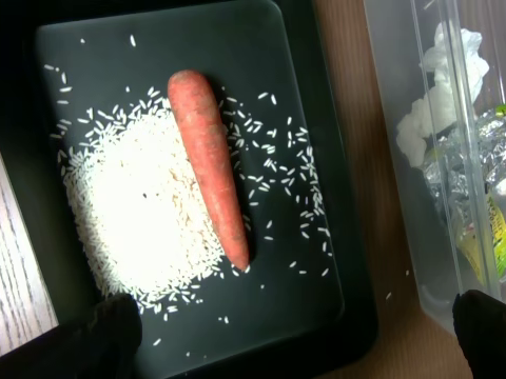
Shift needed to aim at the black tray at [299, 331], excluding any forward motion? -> 0.5cm to the right; 14.4cm down
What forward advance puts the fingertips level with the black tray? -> about 12.1cm
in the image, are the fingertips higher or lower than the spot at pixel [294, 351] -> higher
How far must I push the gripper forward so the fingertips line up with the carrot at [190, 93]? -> about 14.9cm
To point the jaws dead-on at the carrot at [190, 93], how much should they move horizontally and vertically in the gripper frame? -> 6.5cm to the left; 3.3cm up
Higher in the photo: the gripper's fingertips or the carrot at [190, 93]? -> the carrot at [190, 93]
